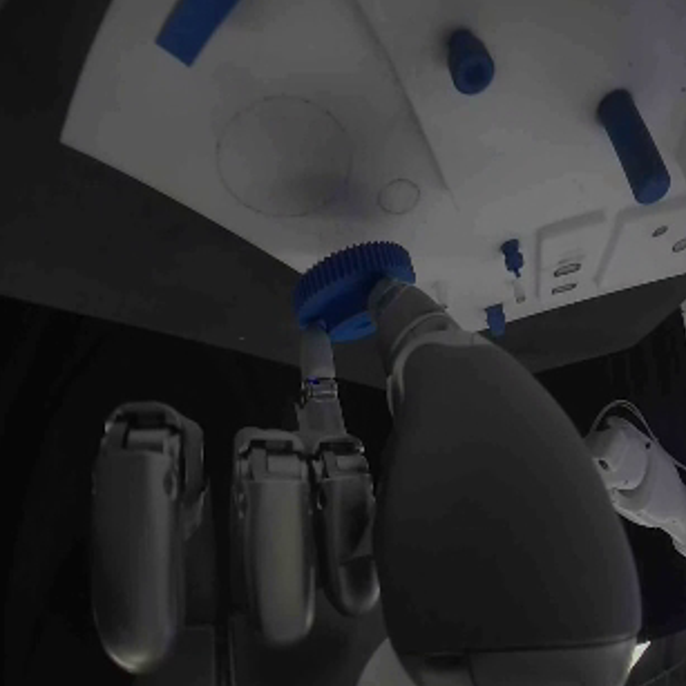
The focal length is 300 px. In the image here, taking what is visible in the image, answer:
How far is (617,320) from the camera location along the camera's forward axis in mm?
355

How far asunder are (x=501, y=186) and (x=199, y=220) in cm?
16.2

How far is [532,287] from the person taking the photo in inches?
10.12

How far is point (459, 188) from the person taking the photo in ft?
0.440

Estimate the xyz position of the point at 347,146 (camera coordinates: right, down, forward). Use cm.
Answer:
(0.1, -7.2, 12.9)

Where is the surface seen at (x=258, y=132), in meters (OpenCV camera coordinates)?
(-0.037, -0.072, 0.118)

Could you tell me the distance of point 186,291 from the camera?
0.221 m

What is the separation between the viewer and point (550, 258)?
19.7cm

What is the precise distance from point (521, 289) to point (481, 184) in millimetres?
144

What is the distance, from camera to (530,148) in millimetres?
109

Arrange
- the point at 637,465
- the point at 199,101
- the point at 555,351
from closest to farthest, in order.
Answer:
the point at 199,101
the point at 637,465
the point at 555,351

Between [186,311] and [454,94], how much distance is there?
23.6cm

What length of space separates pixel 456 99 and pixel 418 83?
1.6 centimetres

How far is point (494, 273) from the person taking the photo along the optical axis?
234 mm

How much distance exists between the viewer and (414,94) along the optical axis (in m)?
0.094

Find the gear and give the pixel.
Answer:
[354,289]

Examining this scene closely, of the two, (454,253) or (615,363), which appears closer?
(454,253)

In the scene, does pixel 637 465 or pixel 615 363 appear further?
pixel 615 363
